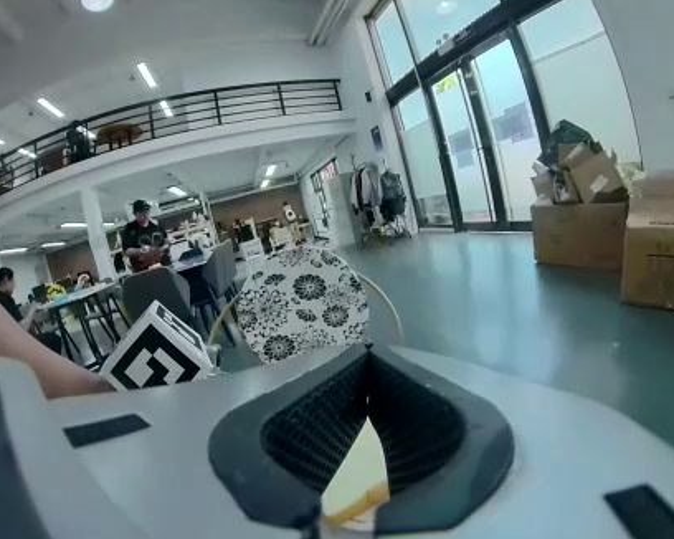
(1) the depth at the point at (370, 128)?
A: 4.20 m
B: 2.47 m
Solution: A
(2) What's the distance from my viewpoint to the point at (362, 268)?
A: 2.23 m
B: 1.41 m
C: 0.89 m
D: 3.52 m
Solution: D
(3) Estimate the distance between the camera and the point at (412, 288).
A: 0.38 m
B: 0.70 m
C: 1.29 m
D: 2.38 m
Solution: D
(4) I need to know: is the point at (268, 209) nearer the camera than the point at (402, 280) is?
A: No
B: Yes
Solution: A
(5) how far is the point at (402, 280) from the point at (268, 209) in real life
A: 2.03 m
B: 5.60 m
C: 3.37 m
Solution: B
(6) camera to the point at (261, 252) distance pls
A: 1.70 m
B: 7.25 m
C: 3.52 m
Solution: B
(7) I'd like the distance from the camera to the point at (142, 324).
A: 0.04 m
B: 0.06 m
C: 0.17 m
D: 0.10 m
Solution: C
